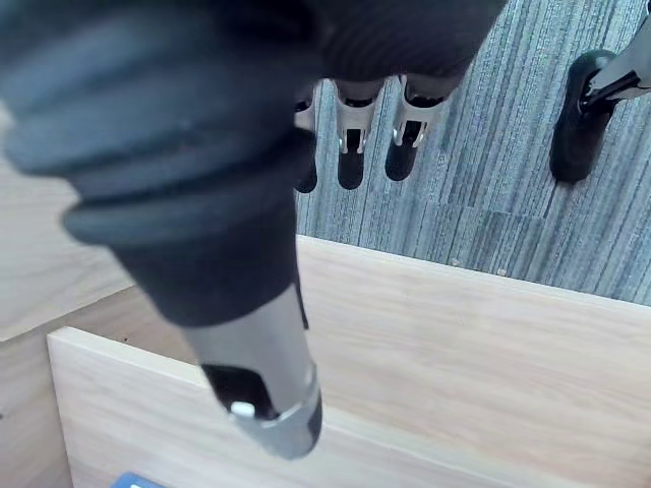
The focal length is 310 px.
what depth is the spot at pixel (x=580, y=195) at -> 20 in
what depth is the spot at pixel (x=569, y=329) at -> 20 in
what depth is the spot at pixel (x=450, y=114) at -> 20 in
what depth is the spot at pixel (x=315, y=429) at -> 3 in
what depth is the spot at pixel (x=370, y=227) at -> 24 in
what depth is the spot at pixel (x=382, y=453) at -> 8 in
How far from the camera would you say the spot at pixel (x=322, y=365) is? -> 25 in
